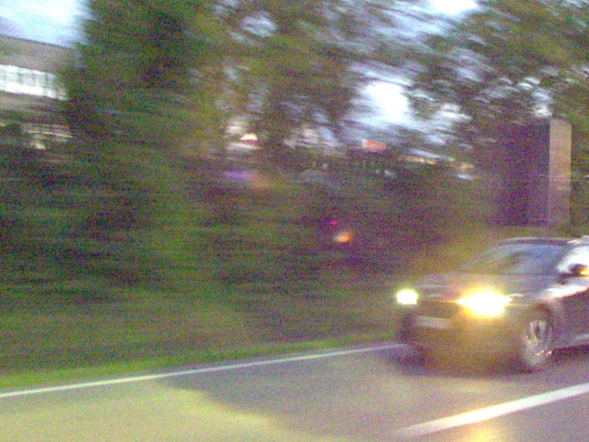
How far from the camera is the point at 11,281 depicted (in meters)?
12.1

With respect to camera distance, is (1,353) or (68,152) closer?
(1,353)

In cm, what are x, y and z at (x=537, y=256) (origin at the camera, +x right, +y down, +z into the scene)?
(359, 51, 1049)

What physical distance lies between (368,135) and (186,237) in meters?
7.68

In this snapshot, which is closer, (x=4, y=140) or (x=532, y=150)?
(x=4, y=140)

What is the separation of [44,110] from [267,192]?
4.48 meters

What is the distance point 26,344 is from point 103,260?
7.97 feet

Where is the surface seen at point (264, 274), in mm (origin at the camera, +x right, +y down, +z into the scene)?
(-575, 1040, 14765)

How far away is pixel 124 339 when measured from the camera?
11.1 meters

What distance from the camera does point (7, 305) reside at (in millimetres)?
11939

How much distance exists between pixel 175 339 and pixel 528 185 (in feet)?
32.9

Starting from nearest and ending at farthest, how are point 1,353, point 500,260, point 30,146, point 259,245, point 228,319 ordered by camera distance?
point 1,353, point 500,260, point 228,319, point 30,146, point 259,245

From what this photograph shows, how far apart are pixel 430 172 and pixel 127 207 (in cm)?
1081

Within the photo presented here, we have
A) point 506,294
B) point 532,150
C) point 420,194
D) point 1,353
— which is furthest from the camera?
point 420,194

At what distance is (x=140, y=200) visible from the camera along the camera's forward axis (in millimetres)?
14073

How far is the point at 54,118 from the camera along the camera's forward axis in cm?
1423

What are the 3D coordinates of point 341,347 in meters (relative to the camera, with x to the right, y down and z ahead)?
(0.69, 1.75, 10.47)

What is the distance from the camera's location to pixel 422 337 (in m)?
9.10

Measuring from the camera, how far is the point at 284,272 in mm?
15339

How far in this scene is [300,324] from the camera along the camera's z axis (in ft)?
43.8

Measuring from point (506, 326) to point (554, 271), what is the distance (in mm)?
1207

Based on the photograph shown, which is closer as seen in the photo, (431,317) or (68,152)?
(431,317)

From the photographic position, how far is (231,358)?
950cm
